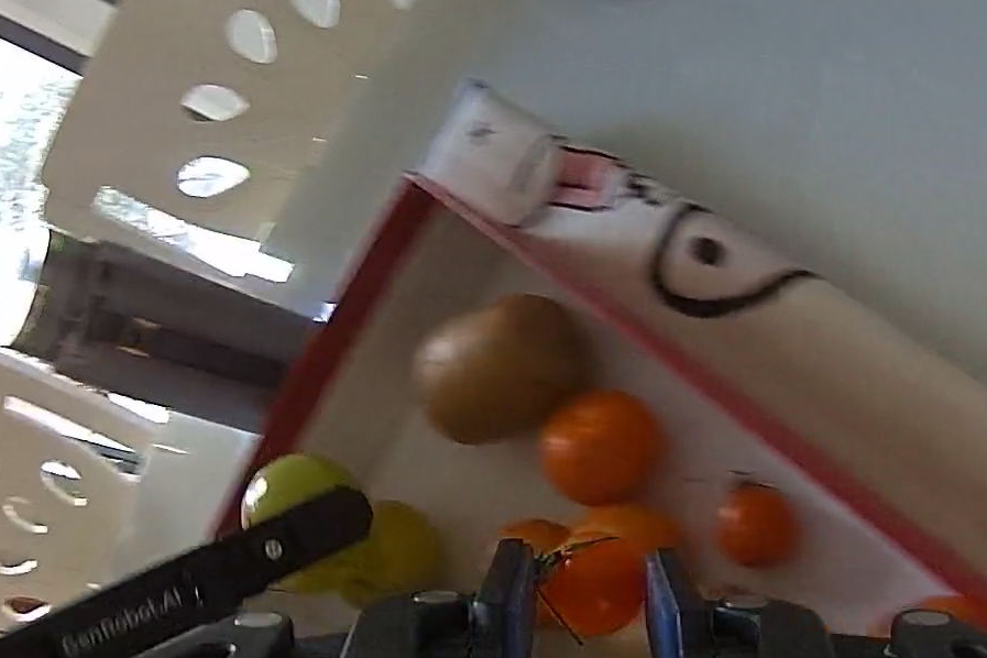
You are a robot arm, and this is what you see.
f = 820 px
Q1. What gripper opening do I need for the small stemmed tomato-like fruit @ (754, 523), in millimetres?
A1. About 25 millimetres across.

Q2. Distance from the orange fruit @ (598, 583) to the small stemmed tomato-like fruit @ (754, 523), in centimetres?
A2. My estimate is 5.1 centimetres.

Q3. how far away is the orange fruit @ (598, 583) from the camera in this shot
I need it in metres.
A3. The camera is 0.243 metres from the orange fruit @ (598, 583).

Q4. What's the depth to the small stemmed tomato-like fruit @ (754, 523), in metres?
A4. The camera is 0.233 metres from the small stemmed tomato-like fruit @ (754, 523).

